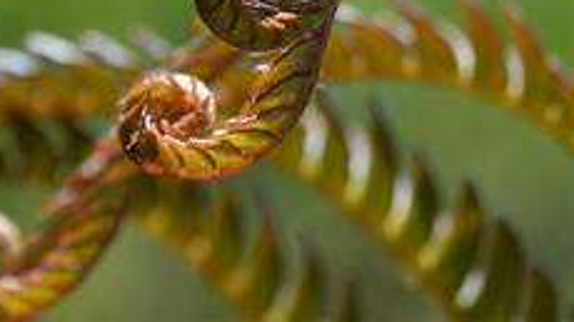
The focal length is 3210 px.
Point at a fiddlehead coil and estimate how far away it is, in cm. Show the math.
Position in the image: (198, 126)
Opposite edges: (123, 151), (318, 76)
Apparent size = √((318 - 123)² + (151 - 76)²) = 209 px
Actual size ≈ 1.5 cm
Distance from the camera = focal length · actual size / apparent size = 3210 · 1.5 / 209 = 23.0 cm
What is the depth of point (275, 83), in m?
0.221
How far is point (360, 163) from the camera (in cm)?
33.8
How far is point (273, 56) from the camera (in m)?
0.223
